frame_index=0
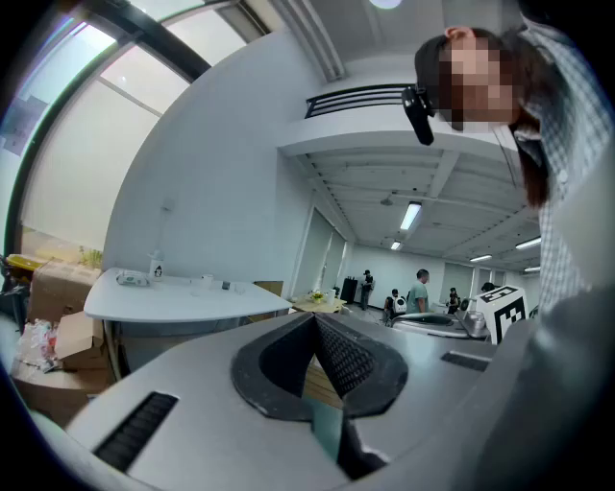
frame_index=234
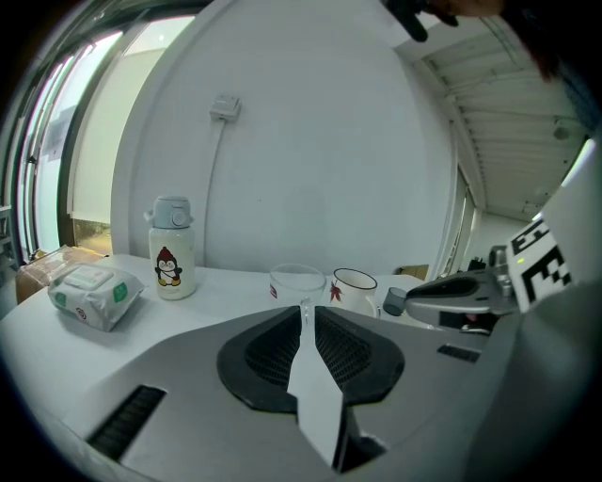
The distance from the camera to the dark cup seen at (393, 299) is 0.9 ft.
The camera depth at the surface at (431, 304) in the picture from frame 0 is 12.9 ft.
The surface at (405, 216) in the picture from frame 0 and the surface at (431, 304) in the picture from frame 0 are 13.1 ft apart.
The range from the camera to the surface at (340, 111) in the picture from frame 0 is 4.3 ft.
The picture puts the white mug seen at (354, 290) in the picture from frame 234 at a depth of 0.6 ft.
